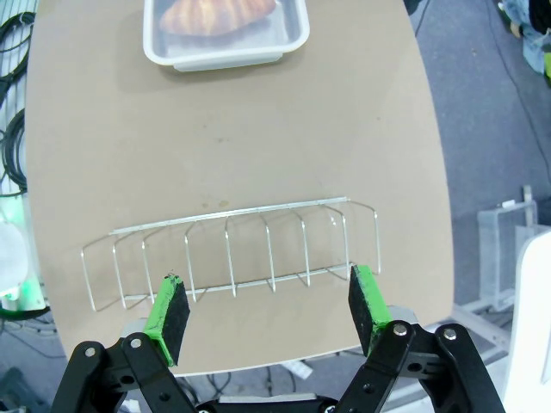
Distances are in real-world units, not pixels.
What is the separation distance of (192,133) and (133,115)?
0.296 ft

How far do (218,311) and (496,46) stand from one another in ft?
7.091

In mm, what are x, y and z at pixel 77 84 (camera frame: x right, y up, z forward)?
(-297, 188, 368)

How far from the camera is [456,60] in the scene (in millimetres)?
1420

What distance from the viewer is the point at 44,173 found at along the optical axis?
1.191 ft

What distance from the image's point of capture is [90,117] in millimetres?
369

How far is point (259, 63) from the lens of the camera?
385 millimetres

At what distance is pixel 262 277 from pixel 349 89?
10.85 inches

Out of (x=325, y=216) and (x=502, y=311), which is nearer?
(x=325, y=216)

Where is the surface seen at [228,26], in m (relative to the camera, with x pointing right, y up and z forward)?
(-0.071, 0.260, 0.381)

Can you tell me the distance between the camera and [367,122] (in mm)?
398

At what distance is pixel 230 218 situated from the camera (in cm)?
38.6

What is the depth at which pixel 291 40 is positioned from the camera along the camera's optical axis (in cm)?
37.2

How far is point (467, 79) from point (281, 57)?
157.8cm

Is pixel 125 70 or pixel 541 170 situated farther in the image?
pixel 541 170

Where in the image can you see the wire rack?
(232, 250)

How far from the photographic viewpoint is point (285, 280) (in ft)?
1.286
